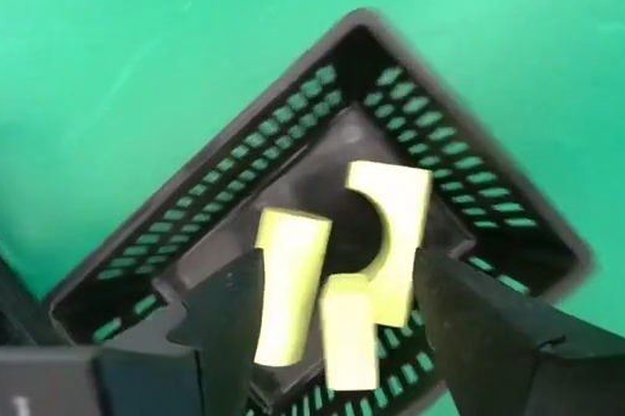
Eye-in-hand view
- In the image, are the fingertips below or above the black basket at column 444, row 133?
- Below.
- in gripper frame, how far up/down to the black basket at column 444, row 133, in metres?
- Up: 0.030 m.
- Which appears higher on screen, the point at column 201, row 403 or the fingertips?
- The fingertips.
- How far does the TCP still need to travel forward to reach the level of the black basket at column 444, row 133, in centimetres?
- 4.5 cm.
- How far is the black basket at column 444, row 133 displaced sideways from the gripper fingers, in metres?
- Right: 0.041 m.
